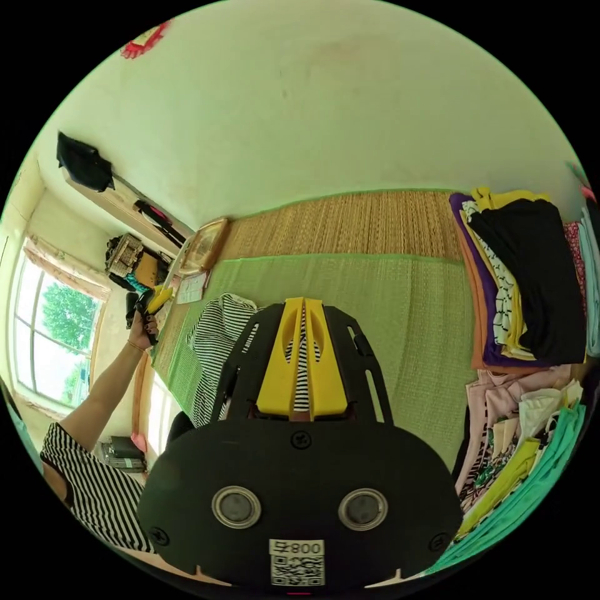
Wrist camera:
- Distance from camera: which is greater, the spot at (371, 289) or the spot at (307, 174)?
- the spot at (307, 174)
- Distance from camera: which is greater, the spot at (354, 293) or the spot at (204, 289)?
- the spot at (204, 289)
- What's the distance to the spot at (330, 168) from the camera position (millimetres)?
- 526 millimeters
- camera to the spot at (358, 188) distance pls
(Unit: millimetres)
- 577 millimeters
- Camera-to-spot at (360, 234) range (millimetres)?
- 528 millimeters
